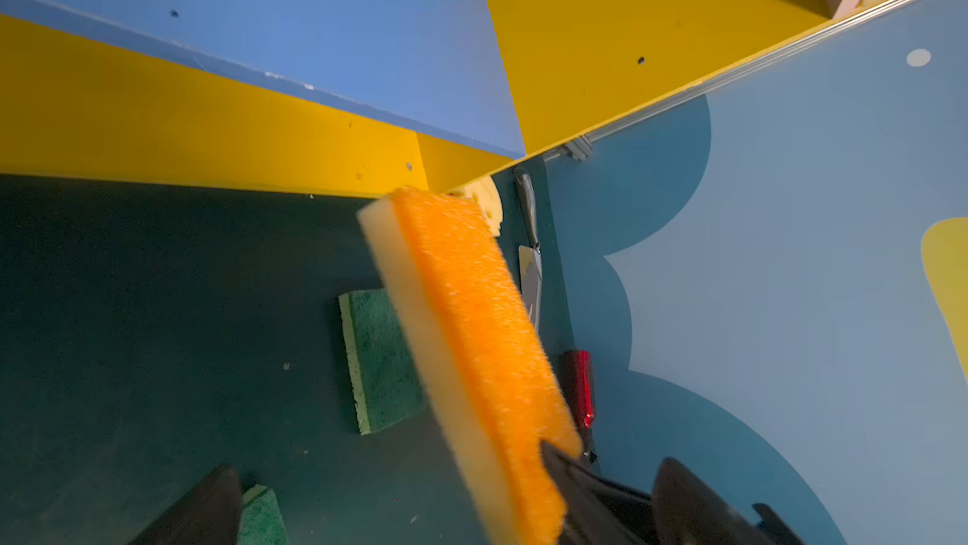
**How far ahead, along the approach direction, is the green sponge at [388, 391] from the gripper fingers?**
21.5cm

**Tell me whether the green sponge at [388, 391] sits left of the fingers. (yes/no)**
yes

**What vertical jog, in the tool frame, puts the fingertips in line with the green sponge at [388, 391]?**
18.6cm down

